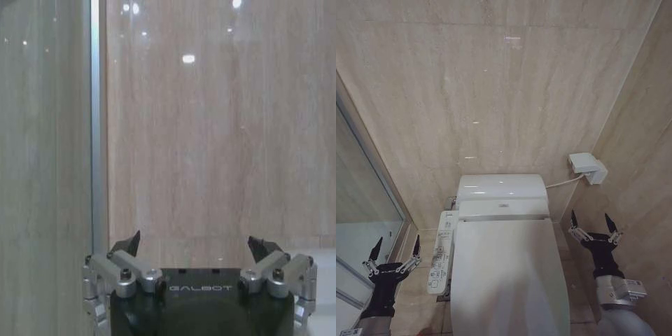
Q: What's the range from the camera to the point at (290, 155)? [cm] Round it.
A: About 56 centimeters
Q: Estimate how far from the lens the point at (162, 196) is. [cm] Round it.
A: About 60 centimeters
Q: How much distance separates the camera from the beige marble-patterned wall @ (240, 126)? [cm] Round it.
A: About 59 centimeters
